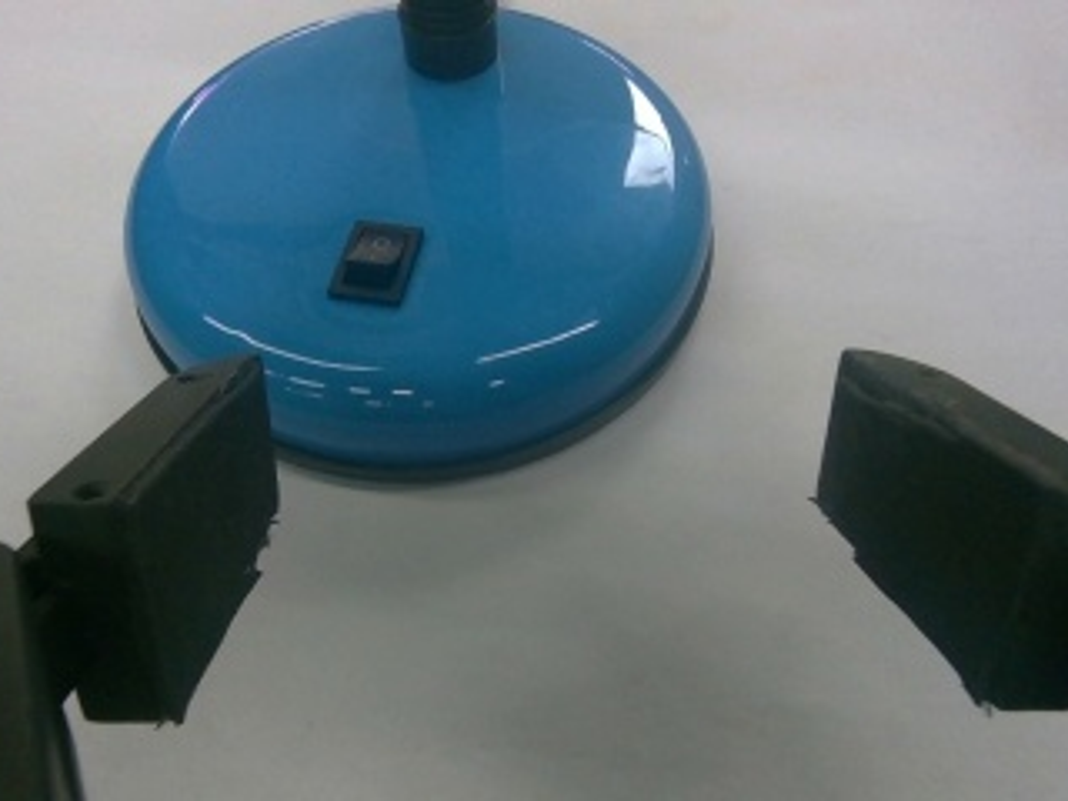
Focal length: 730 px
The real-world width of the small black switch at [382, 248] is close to 1.4 centimeters.
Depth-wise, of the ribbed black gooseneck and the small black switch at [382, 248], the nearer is the small black switch.
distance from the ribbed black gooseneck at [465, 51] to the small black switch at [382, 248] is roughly 6.6 centimeters
